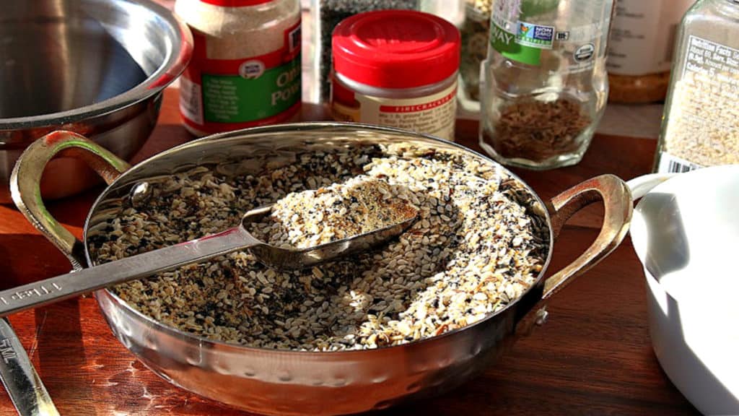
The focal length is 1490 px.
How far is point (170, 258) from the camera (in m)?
0.56
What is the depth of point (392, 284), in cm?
60.0
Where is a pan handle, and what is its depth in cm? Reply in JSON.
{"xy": [597, 247], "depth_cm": 56.4}
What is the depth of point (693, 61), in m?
0.67
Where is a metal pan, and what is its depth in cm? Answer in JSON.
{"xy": [290, 367], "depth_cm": 52.7}
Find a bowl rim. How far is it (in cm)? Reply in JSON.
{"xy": [278, 351], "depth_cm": 52.5}
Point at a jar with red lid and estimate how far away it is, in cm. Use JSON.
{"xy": [396, 71], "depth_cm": 68.8}
